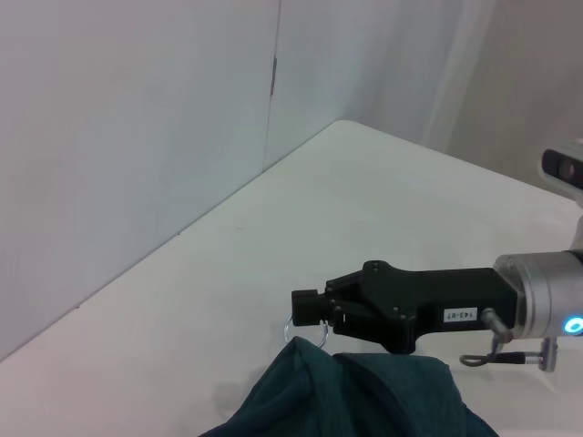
Operator: From the camera's point of view, which is nearer: point 309,85 or point 209,320?
Robot: point 209,320
Operator: What distance is point 350,331 from the camera at? I need it in cm. Digits only.
Robot: 37.3
Operator: What's the distance to point 494,388 from the camera position? I need it in cm. Digits only.
Robot: 47.2
